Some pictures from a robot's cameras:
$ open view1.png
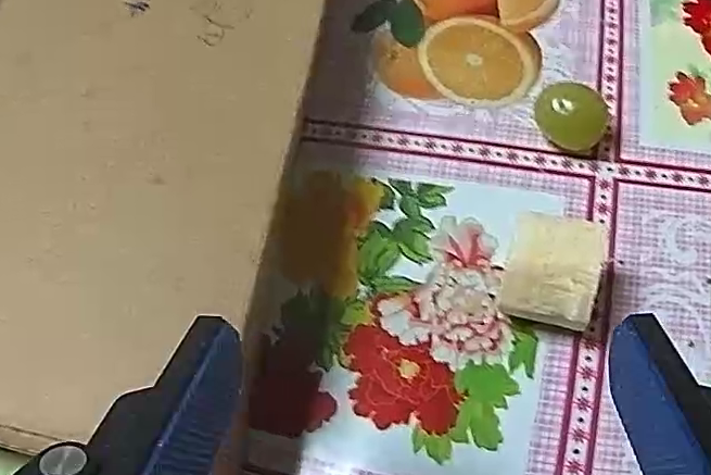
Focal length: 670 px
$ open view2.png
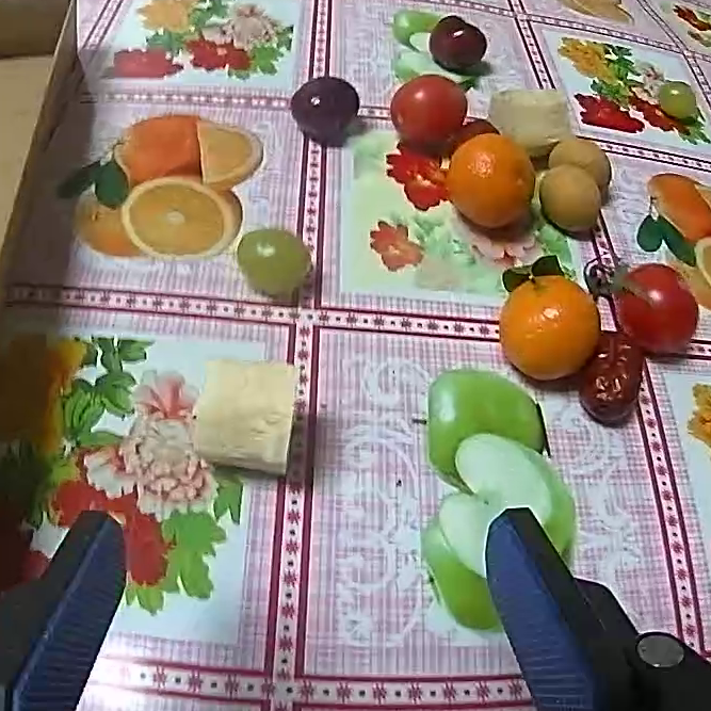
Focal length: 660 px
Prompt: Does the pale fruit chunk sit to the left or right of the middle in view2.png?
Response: left

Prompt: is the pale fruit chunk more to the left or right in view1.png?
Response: right

